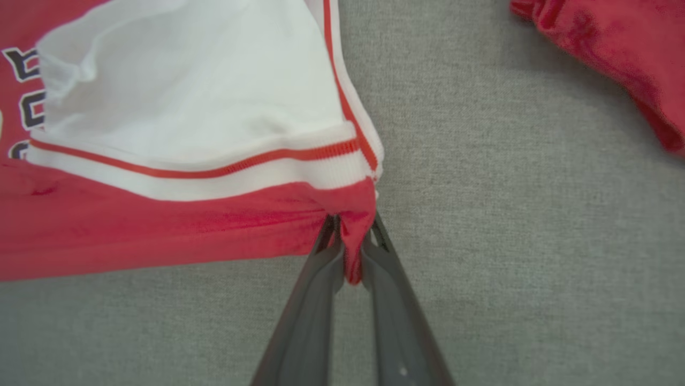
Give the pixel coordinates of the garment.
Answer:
(161, 231)

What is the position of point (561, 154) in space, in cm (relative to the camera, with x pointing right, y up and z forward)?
(10.5, 1.9, 12.3)

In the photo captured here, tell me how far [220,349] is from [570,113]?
207 mm

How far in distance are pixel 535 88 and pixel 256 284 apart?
0.168 meters

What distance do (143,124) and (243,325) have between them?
0.114 meters

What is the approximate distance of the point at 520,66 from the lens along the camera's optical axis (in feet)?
0.421

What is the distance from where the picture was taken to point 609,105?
0.123 metres

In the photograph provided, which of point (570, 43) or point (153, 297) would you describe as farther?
point (153, 297)

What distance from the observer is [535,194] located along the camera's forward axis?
0.399ft

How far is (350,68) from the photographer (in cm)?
13.4

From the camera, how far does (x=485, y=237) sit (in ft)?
0.400

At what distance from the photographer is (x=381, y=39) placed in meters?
0.135

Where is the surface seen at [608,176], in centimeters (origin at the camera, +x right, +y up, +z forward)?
(12.7, 0.8, 12.0)

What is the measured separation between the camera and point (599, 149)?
0.122 m

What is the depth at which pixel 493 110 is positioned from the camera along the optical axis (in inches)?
4.99

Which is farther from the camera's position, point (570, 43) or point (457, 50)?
point (457, 50)

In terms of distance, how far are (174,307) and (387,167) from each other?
0.419 ft
